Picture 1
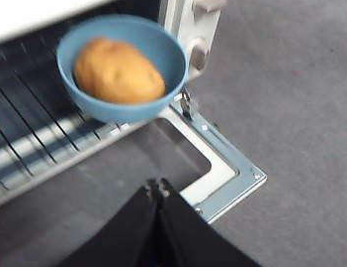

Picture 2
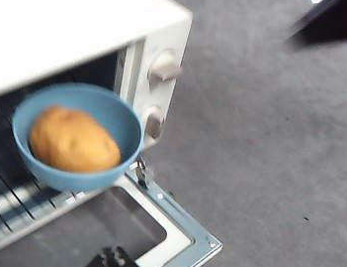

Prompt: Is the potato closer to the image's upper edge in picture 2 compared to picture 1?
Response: no

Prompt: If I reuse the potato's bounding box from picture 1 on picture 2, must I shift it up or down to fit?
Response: down

